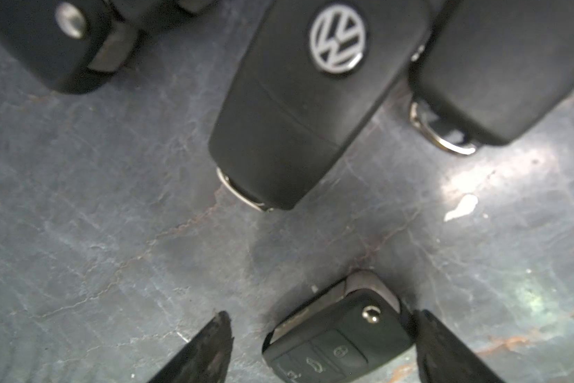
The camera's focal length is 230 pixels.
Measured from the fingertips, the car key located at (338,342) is 11 mm away.
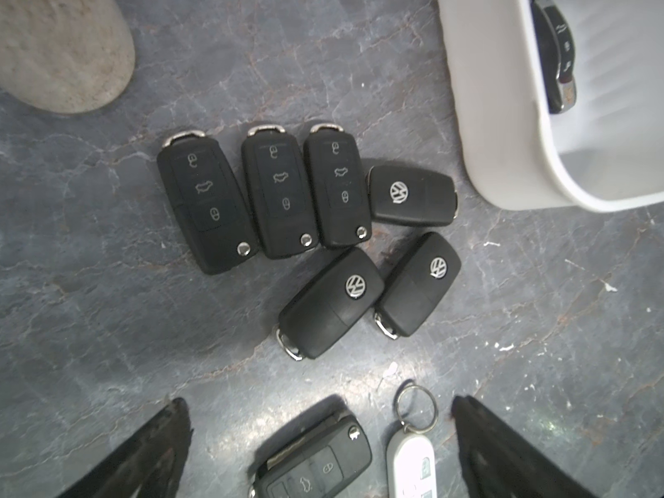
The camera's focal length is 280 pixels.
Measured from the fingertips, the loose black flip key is 77 mm away.
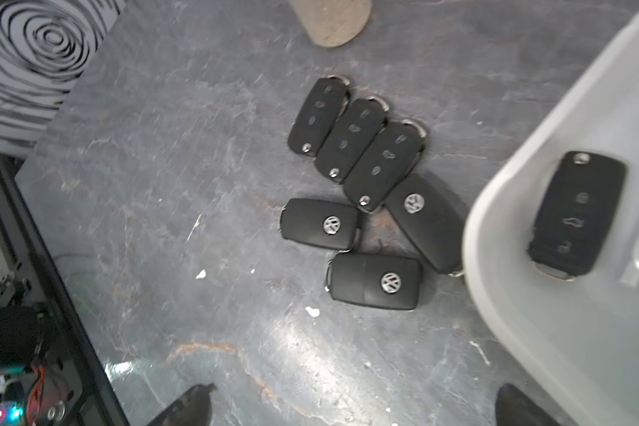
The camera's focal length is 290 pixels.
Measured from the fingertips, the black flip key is 148 mm away.
